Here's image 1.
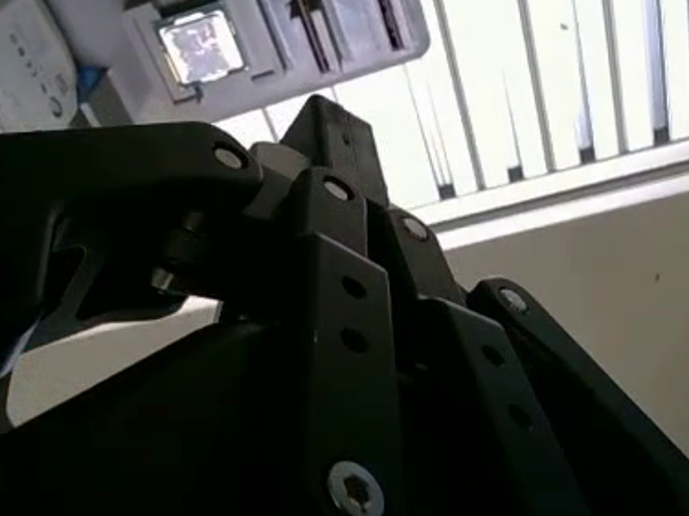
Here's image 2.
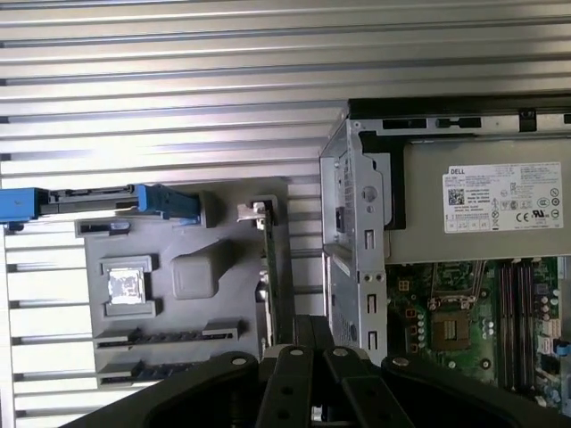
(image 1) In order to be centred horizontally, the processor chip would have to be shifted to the right.
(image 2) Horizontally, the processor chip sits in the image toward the left.
